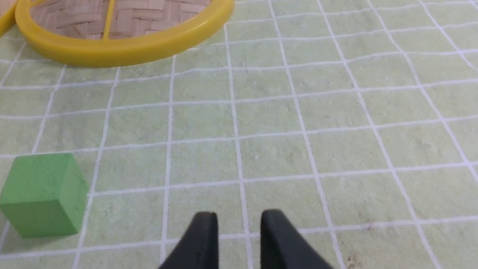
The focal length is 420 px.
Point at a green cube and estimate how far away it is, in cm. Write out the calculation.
Position in the image: (41, 203)
Endpoints: (40, 154), (45, 236)
Span in the image = √((45 - 40)² + (236 - 154)²) = 82 px
Real span ≈ 4.8 cm
Distance from the camera = focal length · real span / span in the image = 420 · 4.8 / 82 = 24.6 cm
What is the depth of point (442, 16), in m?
0.403
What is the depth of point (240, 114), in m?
0.321
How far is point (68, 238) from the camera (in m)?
0.252
